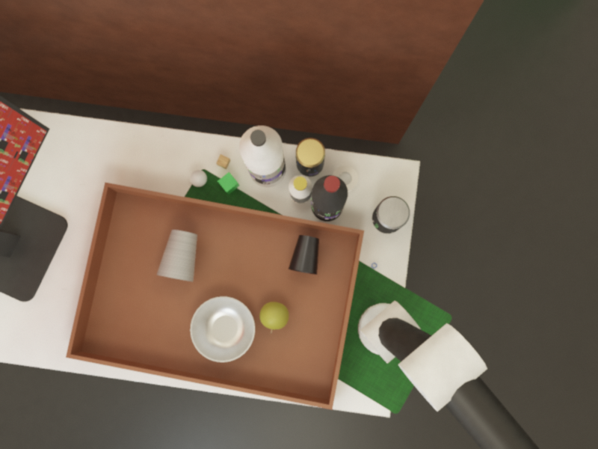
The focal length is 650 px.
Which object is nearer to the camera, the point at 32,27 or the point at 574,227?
the point at 32,27

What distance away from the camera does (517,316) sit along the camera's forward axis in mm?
2101

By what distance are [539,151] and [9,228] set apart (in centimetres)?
163.3

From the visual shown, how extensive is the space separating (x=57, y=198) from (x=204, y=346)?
503 millimetres

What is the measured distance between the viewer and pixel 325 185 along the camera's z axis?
48.95 inches

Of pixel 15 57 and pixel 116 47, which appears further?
pixel 15 57

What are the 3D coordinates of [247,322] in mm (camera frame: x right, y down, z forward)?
(-120, 226, 1493)

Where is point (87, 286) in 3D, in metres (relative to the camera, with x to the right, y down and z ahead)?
(-0.478, 0.141, 1.463)

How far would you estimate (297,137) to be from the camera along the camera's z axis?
2.18 metres

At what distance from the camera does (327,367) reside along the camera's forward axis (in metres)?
1.50

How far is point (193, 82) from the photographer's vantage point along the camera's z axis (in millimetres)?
1812

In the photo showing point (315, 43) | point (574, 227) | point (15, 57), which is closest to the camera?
point (315, 43)

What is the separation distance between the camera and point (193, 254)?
147.5 centimetres

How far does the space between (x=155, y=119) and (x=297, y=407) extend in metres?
1.06

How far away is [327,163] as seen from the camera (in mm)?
1554

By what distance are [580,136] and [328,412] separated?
1.23m

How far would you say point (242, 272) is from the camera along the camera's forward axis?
1.52 meters
